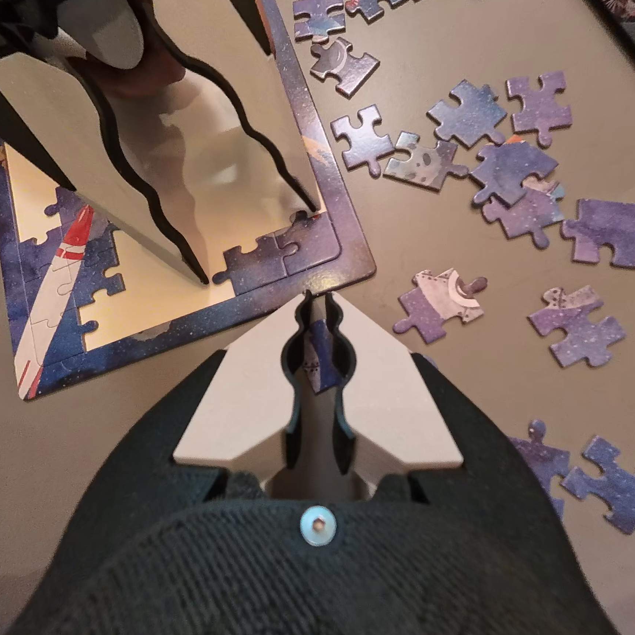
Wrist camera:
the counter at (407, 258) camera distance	15.5 cm
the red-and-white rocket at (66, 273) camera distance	18.3 cm
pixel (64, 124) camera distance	11.1 cm
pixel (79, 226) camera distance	18.6 cm
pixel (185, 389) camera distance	8.1 cm
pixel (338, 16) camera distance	18.2 cm
